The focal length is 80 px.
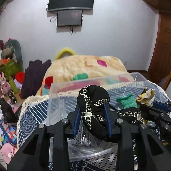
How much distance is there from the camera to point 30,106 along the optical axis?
8.28 inches

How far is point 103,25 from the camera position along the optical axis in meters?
1.11

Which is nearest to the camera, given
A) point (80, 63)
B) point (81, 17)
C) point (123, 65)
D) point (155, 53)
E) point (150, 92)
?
point (150, 92)

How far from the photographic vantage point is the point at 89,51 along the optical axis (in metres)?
1.40

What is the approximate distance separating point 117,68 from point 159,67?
68.27 inches

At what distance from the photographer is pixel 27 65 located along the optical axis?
4.216ft

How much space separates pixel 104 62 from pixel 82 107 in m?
0.66

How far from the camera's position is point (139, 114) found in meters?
0.09

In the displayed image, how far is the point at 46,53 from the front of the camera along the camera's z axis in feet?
4.15

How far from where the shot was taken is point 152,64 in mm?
1604

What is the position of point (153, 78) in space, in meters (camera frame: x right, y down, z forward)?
(1.848, -0.195, 1.639)

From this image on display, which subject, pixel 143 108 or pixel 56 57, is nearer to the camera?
pixel 143 108

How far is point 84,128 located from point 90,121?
0.127ft

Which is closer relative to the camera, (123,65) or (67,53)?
(123,65)

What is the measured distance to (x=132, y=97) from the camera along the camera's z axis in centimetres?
19.9

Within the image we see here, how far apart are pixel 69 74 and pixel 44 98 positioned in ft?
1.09

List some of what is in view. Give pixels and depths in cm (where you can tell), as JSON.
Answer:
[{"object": "printed cloth", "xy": [146, 96], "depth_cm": 10.5}, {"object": "clear plastic bin", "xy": [56, 100]}, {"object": "wooden door", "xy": [168, 43]}]

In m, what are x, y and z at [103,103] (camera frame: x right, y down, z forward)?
(0.026, 0.025, 0.111)
